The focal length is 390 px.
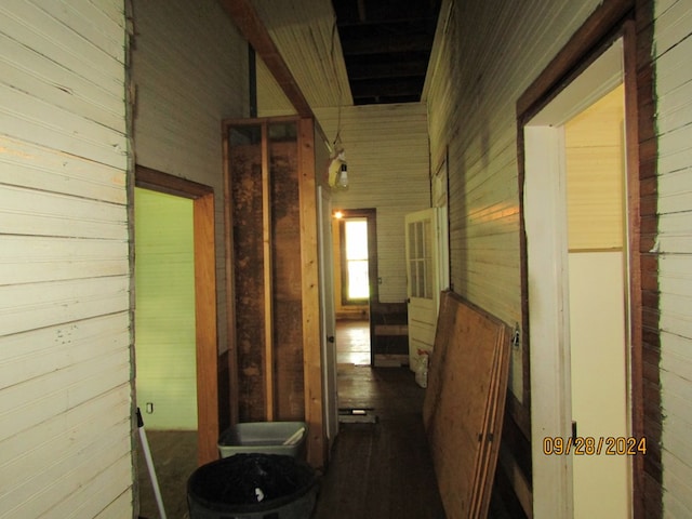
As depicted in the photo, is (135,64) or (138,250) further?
(138,250)

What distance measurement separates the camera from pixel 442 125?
4.41m

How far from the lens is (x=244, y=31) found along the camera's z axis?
6.09 feet

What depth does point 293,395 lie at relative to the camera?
3.20m

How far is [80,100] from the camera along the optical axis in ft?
3.88

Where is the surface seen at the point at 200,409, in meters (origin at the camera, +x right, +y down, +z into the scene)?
(-1.09, 1.12, 2.96)

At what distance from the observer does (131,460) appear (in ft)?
4.54

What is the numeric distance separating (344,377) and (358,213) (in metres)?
2.52

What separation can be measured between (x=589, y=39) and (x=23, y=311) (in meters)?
1.78

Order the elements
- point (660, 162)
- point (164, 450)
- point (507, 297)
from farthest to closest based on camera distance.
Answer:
point (164, 450) → point (507, 297) → point (660, 162)

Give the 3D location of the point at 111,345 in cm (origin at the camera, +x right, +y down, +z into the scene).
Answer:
(-77, 28, 130)

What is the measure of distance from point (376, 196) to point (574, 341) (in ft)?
15.0

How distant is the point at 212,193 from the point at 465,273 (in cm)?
215

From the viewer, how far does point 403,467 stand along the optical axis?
3.17 m

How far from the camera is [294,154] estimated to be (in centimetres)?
315

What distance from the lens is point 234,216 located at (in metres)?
3.20

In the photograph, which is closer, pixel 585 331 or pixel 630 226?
pixel 630 226

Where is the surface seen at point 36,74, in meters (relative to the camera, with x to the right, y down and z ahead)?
(-0.82, -0.49, 1.04)

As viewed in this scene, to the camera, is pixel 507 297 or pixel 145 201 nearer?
pixel 507 297

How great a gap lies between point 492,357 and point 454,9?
2947mm

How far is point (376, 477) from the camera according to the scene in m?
3.05

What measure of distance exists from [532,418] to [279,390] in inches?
78.9

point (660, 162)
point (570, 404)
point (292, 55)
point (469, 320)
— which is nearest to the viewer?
point (660, 162)
